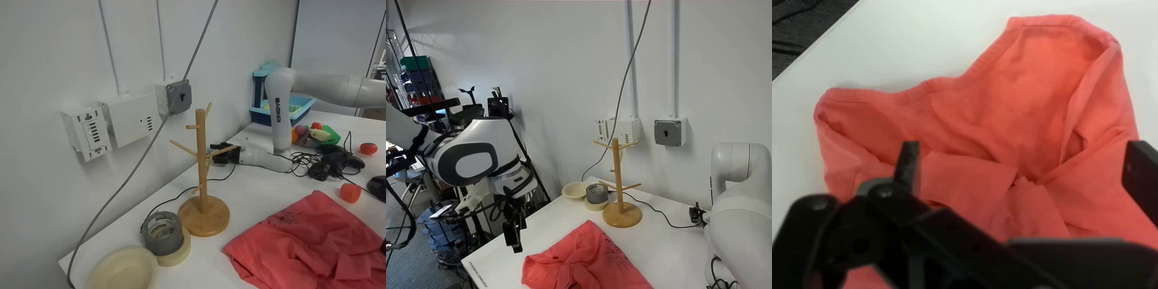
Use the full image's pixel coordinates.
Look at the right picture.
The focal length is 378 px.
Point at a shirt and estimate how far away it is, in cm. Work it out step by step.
Pixel: (997, 108)
Edges: (813, 114), (1138, 134)
Span in pixels = sqrt((1138 - 813)^2 + (134 - 114)^2) = 326 px
Real span: about 29.2 cm
Distance from the camera = focal length * real span / span in pixels = 378 * 29.2 / 326 = 33.9 cm
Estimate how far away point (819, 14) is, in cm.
106.4
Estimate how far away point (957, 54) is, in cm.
34.1
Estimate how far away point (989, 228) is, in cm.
33.4
